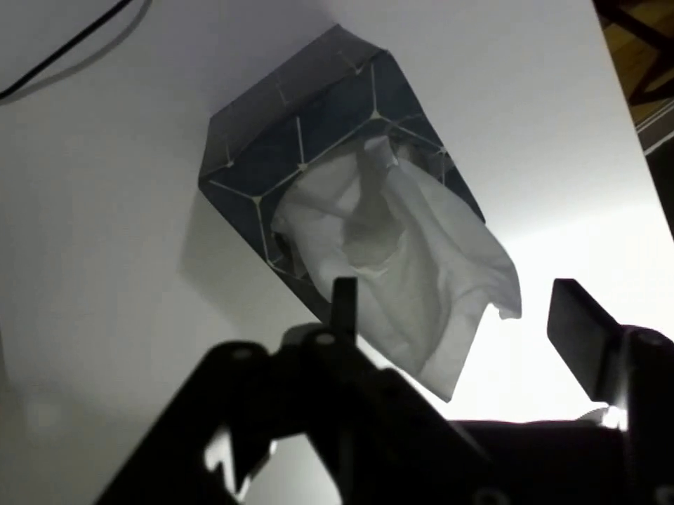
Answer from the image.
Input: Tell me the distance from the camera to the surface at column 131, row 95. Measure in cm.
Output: ~34.4cm
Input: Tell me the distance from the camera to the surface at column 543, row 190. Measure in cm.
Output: ~44.0cm
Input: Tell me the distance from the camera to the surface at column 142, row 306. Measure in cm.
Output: ~41.8cm
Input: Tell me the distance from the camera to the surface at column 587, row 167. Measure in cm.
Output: ~43.8cm
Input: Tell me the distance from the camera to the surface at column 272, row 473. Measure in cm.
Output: ~53.0cm
